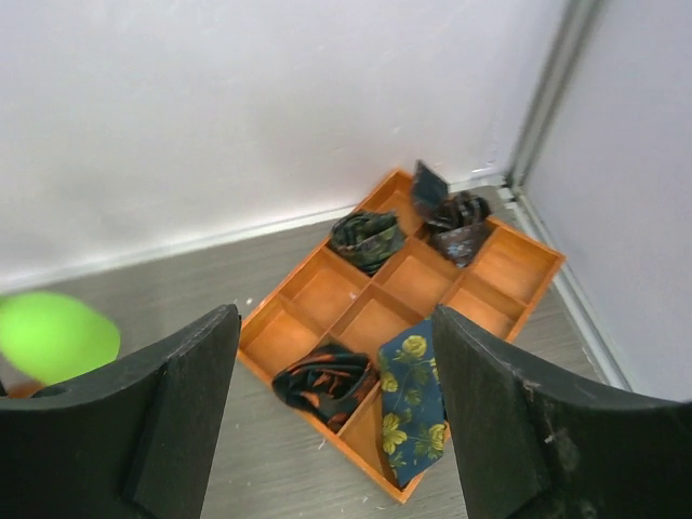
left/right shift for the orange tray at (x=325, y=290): left 1.7 centimetres
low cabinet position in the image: low cabinet not found
